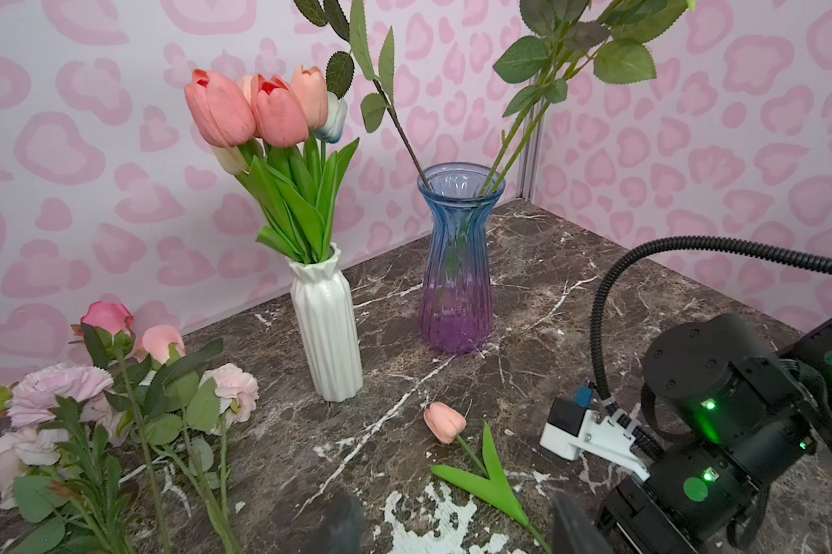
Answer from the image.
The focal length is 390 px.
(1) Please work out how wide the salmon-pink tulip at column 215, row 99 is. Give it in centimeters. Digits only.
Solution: 3.5
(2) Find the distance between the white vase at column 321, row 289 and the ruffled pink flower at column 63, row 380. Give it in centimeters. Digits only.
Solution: 24.0
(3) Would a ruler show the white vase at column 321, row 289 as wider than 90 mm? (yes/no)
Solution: No
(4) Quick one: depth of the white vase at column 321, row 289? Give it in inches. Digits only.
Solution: 15.4
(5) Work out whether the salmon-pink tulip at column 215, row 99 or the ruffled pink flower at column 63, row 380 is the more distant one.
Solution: ruffled pink flower
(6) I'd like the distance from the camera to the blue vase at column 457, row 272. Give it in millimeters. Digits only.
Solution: 483
